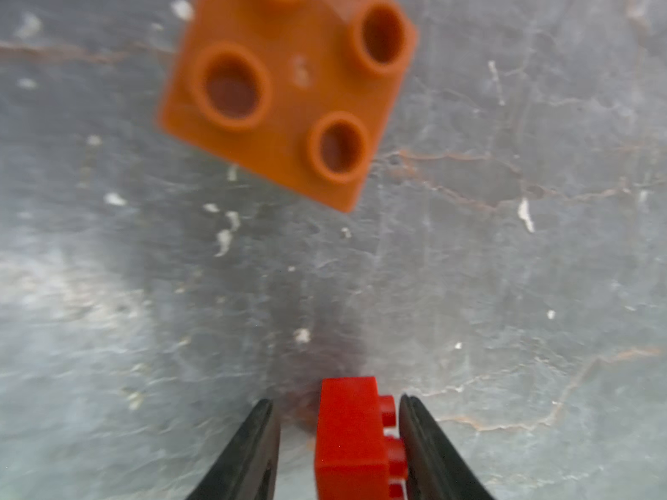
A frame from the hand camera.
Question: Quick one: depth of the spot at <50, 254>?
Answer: ~2.7 inches

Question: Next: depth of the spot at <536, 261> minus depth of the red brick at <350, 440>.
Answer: ~2.0 inches

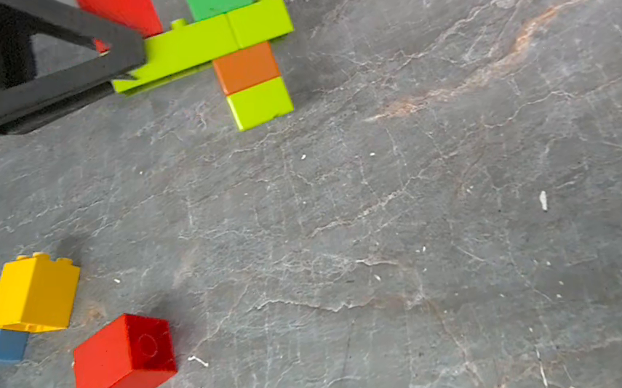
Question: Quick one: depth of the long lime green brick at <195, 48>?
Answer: ~10.4 inches

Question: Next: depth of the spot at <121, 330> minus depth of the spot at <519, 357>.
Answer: ~3.4 inches

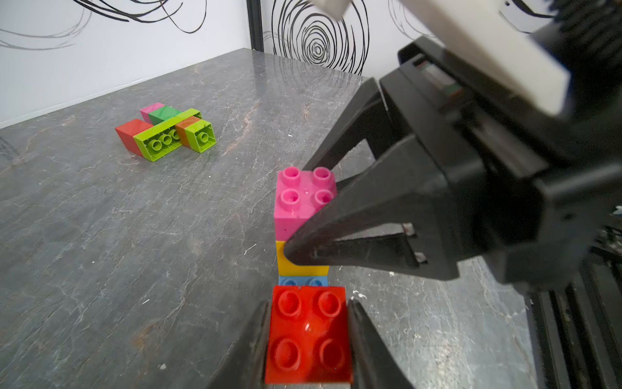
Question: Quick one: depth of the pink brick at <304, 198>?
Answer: ~4.2 inches

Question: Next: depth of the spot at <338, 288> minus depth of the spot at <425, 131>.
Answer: ~1.0 inches

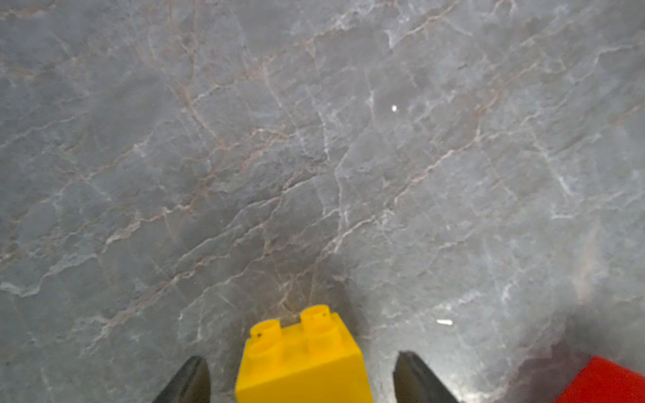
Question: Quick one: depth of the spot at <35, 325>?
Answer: ~3.9 inches

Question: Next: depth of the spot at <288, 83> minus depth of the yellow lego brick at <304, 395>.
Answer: ~1.3 inches

